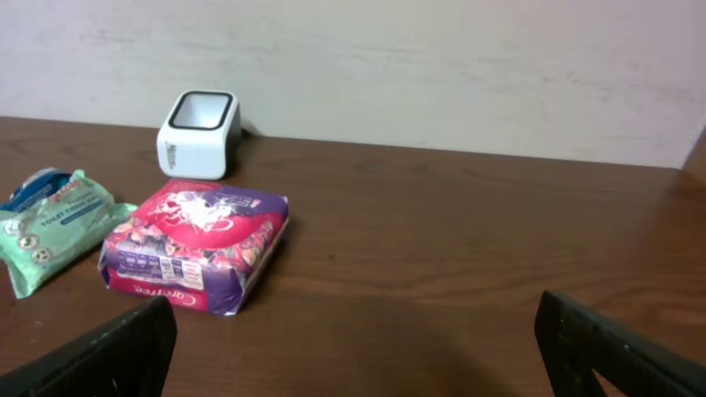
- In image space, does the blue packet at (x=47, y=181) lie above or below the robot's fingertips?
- Above
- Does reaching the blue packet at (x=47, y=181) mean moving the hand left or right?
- Left
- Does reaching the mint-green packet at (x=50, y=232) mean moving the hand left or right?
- Left
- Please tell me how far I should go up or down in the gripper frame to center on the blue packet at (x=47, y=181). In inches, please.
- Down 2.8 inches
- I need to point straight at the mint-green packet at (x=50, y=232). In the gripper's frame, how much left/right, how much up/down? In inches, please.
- Left 10.4 inches, down 3.4 inches
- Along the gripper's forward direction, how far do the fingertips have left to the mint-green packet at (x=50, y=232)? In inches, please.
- 7.7 inches
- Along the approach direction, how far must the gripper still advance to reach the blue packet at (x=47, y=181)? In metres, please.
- 0.276 metres
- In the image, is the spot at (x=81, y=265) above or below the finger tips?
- Above
